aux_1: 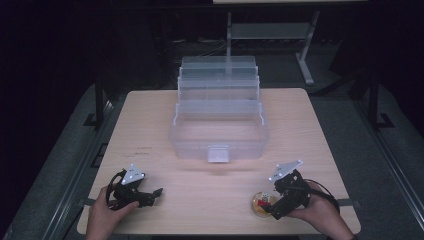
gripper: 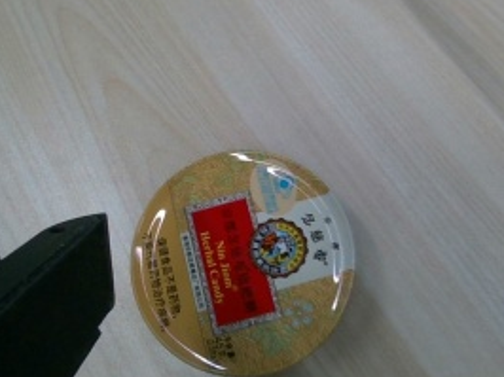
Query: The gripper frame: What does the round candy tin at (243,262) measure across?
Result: 6.7 cm
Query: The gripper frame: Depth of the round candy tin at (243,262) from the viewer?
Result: 12.5 cm
